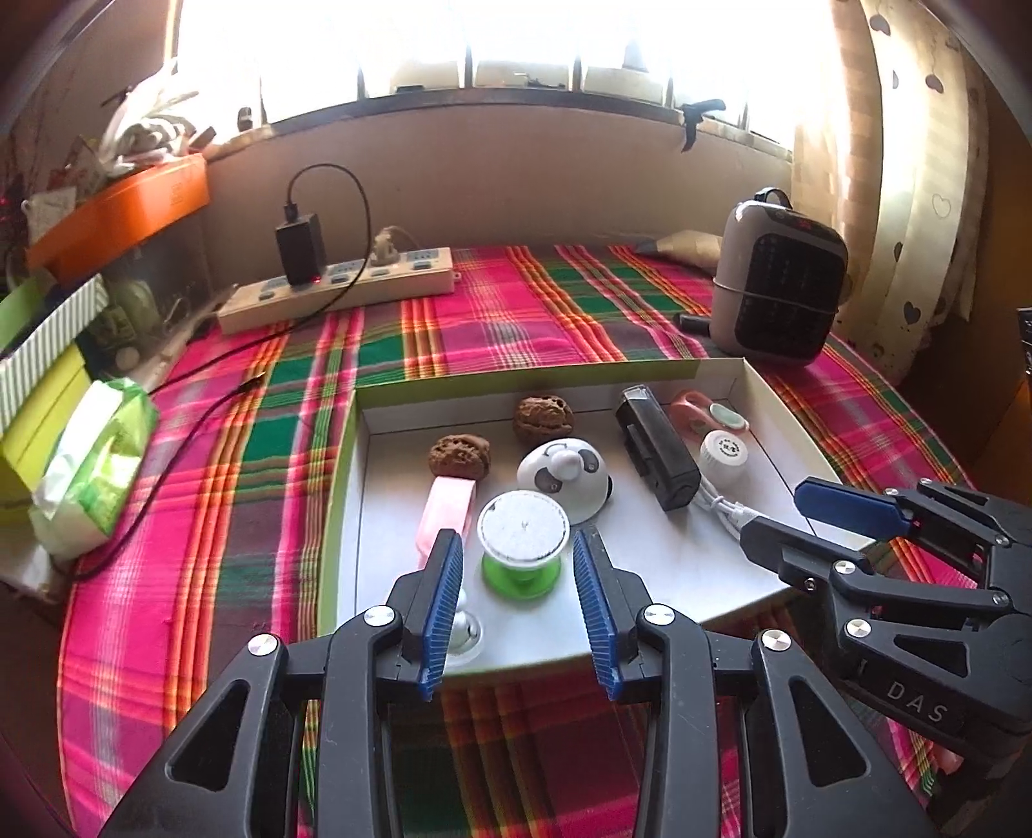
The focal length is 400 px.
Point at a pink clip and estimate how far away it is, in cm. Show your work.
Location: (453, 496)
Edge pixels: (422, 517), (468, 531)
Size in pixels = sqrt((468 - 422)**2 + (531 - 517)**2) = 48 px
Actual size ~ 2.0 cm
Depth = focal length * actual size / size in pixels = 400 * 2.0 / 48 = 16.7 cm
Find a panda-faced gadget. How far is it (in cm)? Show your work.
Location: (564, 469)
Edge pixels: (533, 451), (605, 501)
Size in pixels = sqrt((605 - 533)**2 + (501 - 451)**2) = 88 px
Actual size ~ 4.2 cm
Depth = focal length * actual size / size in pixels = 400 * 4.2 / 88 = 19.1 cm
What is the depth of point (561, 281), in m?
0.39
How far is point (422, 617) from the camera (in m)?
0.08
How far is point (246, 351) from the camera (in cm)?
30.3
